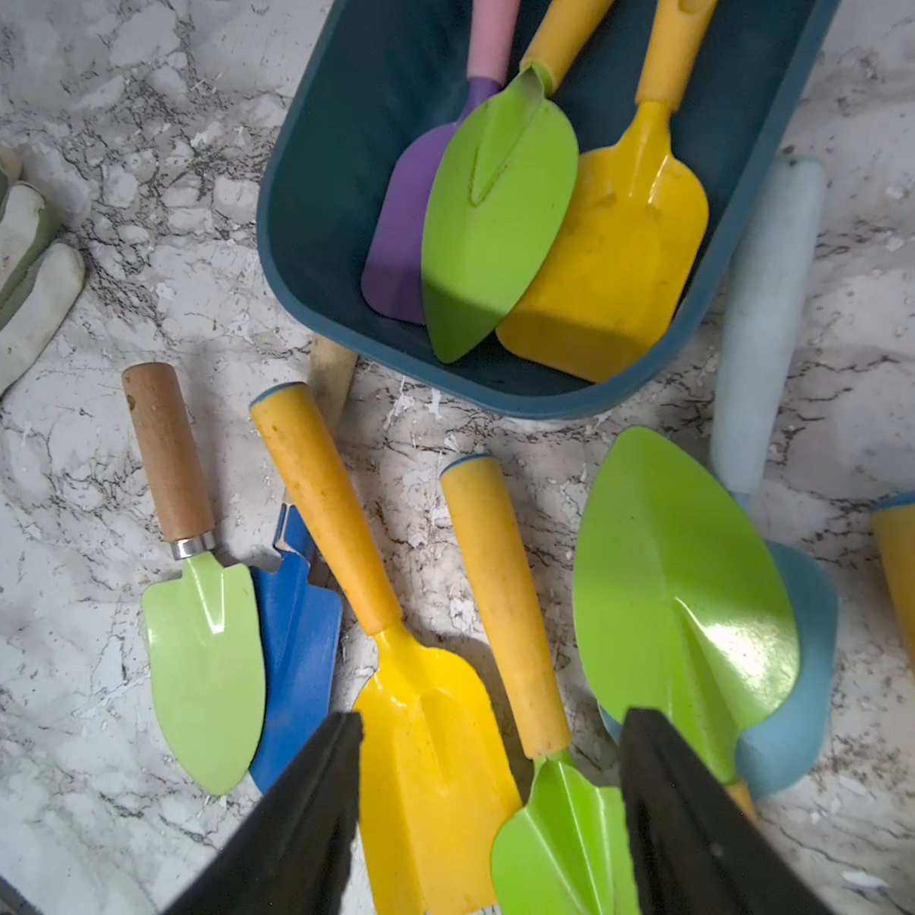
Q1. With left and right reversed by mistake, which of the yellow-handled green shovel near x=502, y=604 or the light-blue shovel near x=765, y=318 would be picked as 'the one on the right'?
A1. the yellow-handled green shovel

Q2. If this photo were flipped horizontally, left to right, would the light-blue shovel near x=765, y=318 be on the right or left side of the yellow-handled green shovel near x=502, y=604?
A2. left

